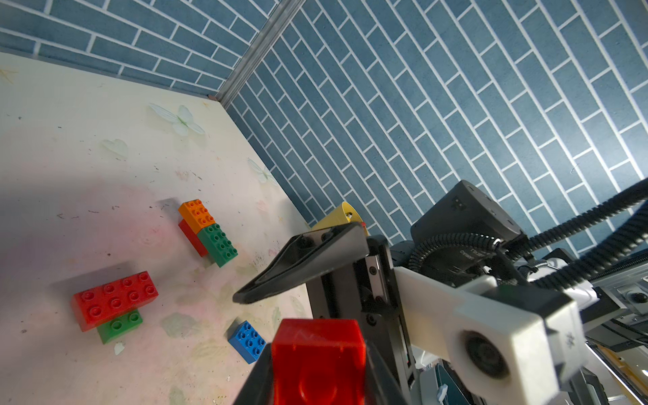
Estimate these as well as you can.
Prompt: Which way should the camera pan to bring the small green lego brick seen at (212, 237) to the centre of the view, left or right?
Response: left

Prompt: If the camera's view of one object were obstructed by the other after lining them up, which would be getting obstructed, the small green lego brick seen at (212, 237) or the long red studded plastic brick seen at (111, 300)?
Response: the small green lego brick

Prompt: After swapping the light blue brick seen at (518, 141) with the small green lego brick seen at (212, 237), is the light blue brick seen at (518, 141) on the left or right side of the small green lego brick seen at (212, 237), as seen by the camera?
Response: left

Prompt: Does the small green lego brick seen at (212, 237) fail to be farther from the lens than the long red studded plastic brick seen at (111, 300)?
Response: no

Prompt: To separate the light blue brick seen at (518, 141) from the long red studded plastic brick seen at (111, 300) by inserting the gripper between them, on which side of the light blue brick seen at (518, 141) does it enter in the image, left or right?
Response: left

